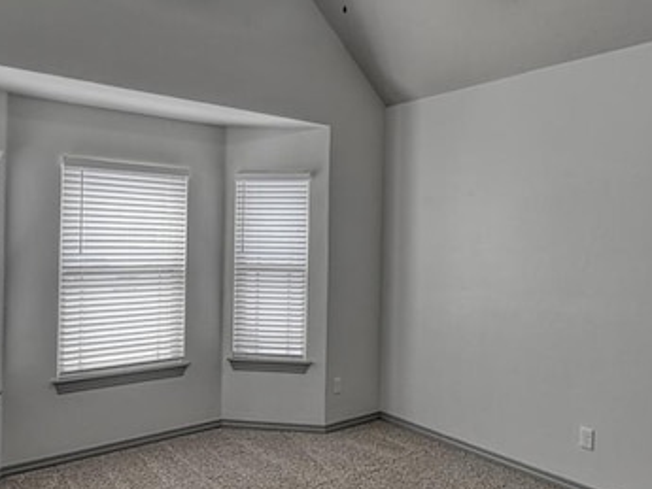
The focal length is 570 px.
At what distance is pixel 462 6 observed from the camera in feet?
11.8

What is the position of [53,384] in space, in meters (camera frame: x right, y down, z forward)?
(-1.77, 0.90, 3.73)

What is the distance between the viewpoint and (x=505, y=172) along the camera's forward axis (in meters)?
3.91

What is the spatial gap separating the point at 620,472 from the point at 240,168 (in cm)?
320

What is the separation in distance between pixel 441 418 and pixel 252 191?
7.31 feet

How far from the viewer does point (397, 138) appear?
4627mm

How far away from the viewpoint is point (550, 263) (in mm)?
3664

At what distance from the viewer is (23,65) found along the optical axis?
297 centimetres

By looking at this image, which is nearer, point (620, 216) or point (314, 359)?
point (620, 216)

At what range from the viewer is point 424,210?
4.43 meters

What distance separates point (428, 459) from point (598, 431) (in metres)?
1.11

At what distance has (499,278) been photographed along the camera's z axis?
395 cm

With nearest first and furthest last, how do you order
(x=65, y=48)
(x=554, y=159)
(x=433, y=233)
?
1. (x=65, y=48)
2. (x=554, y=159)
3. (x=433, y=233)

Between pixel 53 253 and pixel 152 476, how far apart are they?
156 centimetres

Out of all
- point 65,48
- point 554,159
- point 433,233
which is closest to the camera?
point 65,48

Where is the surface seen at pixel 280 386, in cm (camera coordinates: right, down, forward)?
(-36, 109, 449)

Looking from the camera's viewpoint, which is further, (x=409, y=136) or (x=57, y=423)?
(x=409, y=136)

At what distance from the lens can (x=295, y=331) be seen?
4.48 m

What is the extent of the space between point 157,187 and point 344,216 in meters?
1.44

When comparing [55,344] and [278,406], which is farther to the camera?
[278,406]

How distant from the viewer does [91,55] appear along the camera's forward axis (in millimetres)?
3176

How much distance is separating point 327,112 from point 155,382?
2.37 meters

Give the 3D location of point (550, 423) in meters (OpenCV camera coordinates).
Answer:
(1.39, 1.11, 3.66)
